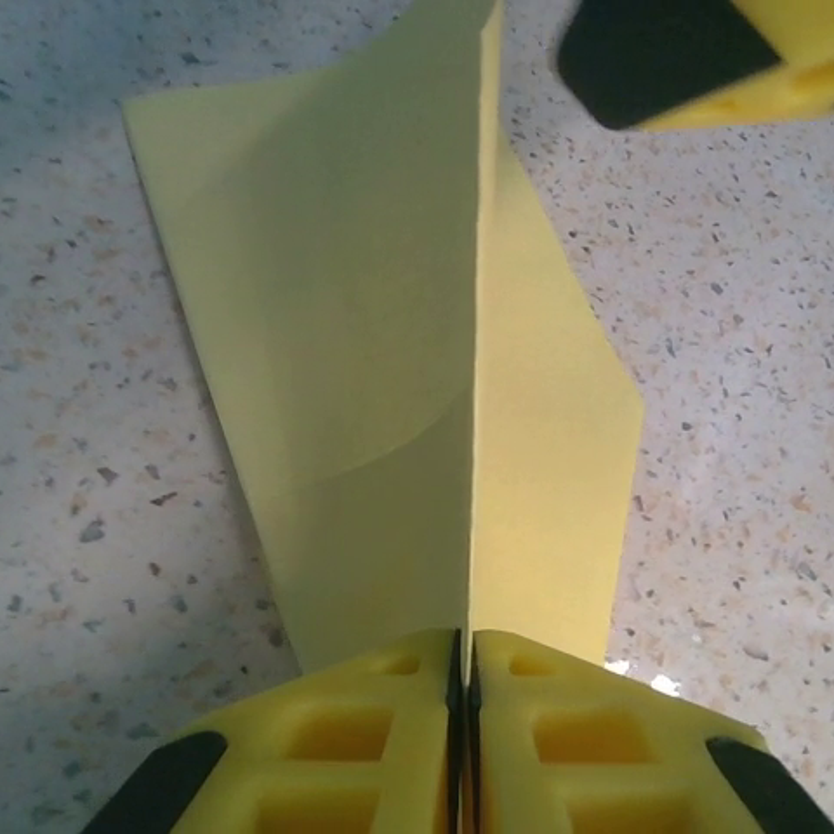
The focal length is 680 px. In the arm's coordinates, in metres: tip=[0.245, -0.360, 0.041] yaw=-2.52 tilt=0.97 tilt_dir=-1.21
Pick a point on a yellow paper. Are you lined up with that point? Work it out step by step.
Yellow paper: pixel (426, 400)
Going straight down, the gripper lands at: (405, 680)
Offset right in the picture: about 0.002 m
Offset up in the picture: about 0.054 m
Picture right, in the arm's axes = (cos(yaw), sin(yaw)) = (cos(-2.52), sin(-2.52)) = (-0.813, -0.582)
Picture up, in the arm's axes = (-sin(yaw), cos(yaw)) = (0.582, -0.813)
Move = offset right * picture right + offset up * picture up = 0.002 * (-0.813, -0.582) + 0.054 * (0.582, -0.813) = (0.030, -0.045) m
New position = tip + move = (0.245, -0.360) + (0.030, -0.045) = (0.275, -0.405) m
Length of the move = sqrt(0.030^2 + (-0.045)^2) = 0.054 m
Lined up (within 0.02 m)? 0.054 >= 0.02, so no
